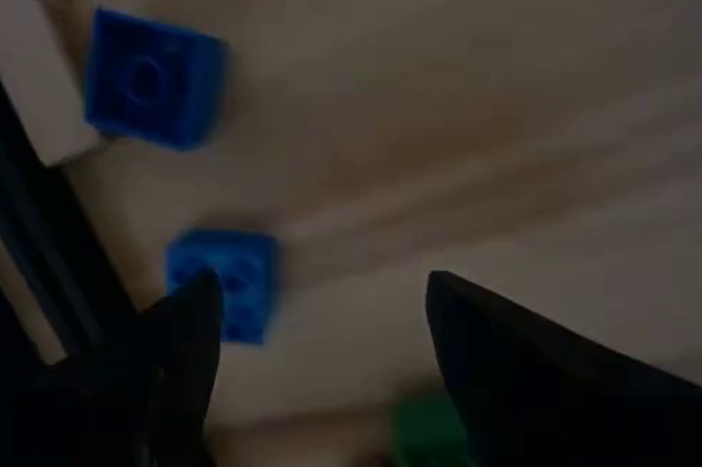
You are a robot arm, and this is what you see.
**Going 2.3cm along the direction the fingers point: short of the plastic brick at x=158, y=63 still? Return JSON.**
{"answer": true}

**Do I correct left or right to get aligned with the plastic brick at x=158, y=63? Return JSON.**
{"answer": "left"}

**how far is the plastic brick at x=158, y=63 off the gripper line vertically in the hand cam
Use centimetres. Return JSON. Positive means down.**
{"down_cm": -5.2}

